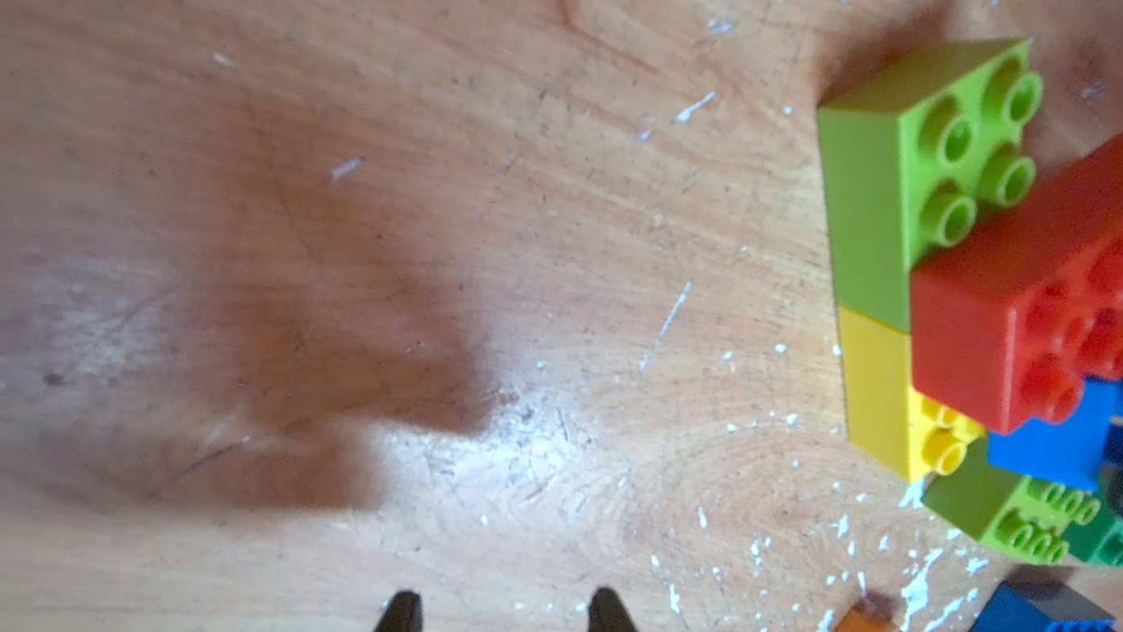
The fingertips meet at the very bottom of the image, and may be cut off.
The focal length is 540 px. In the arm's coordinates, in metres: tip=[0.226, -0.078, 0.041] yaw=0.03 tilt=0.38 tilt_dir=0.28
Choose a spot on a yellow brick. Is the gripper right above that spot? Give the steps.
Yellow brick: at (915, 437)
Spot straight below the gripper: (457, 513)
Error right in the picture: about 0.115 m
Error up in the picture: about 0.004 m
Picture right, in the arm's axes = (cos(yaw), sin(yaw)) = (cos(0.03), sin(0.03)) = (1.000, 0.030)
Picture up, in the arm's axes = (-sin(yaw), cos(yaw)) = (-0.030, 1.000)
Move = error right * picture right + error up * picture up = 0.115 * (1.000, 0.030) + 0.004 * (-0.030, 1.000) = (0.115, 0.007) m
New position = tip + move = (0.226, -0.078) + (0.115, 0.007) = (0.341, -0.071) m
Distance to move = sqrt(0.115^2 + 0.007^2) = 0.115 m
Lined up (within 0.02 m)? 0.115 >= 0.02, so no
